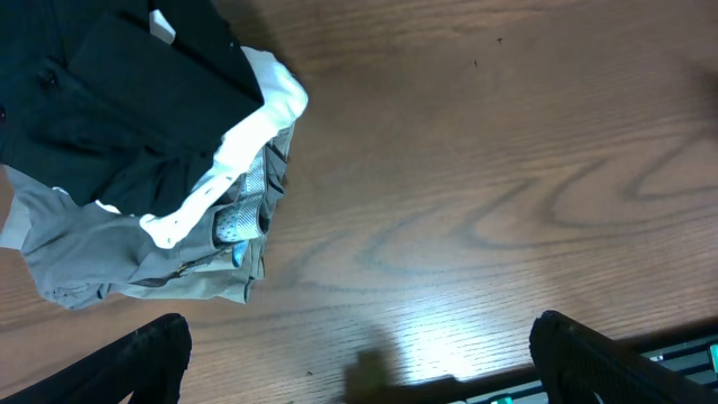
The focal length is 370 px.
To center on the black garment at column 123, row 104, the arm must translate left.
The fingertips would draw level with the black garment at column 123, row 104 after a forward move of 18.9 cm.
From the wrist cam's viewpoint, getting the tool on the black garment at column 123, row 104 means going up.
